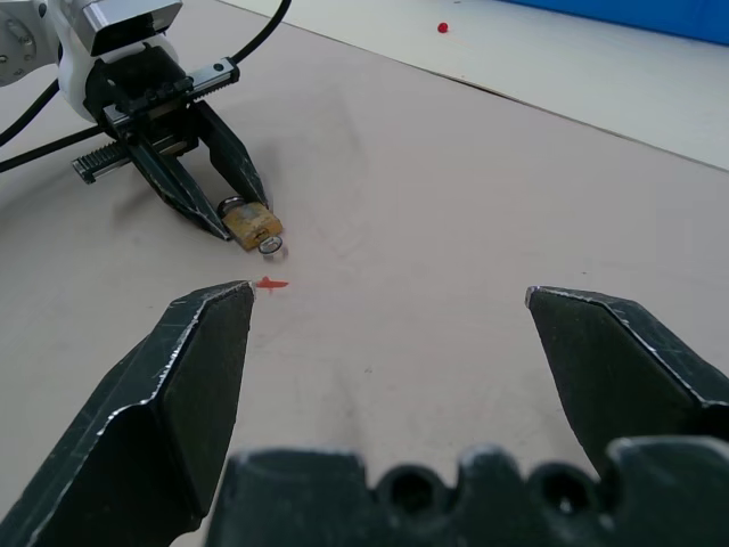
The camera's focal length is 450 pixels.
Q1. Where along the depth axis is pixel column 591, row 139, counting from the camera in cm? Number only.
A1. 26.5

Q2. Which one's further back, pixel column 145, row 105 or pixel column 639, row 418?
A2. pixel column 145, row 105

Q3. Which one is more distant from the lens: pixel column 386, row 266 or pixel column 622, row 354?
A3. pixel column 386, row 266

